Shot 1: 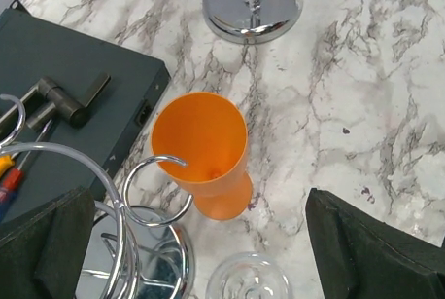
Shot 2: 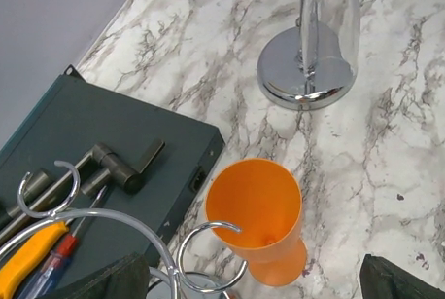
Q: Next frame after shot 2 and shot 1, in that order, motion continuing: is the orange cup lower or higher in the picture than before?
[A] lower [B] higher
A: B
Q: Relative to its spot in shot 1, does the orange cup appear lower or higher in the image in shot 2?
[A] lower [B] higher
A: A
